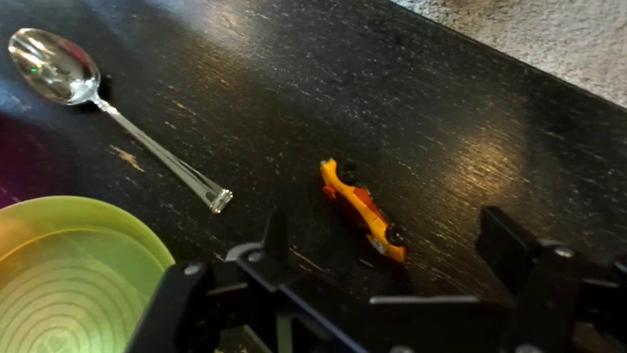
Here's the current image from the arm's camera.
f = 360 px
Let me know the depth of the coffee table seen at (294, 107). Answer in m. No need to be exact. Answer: approximately 0.25m
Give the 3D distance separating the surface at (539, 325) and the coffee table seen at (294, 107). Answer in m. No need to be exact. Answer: approximately 0.21m
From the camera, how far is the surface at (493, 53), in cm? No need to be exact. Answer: approximately 25cm
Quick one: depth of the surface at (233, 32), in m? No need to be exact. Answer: approximately 0.28m
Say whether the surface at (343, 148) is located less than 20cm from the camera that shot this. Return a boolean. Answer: false
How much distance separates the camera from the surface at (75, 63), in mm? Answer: approximately 249mm
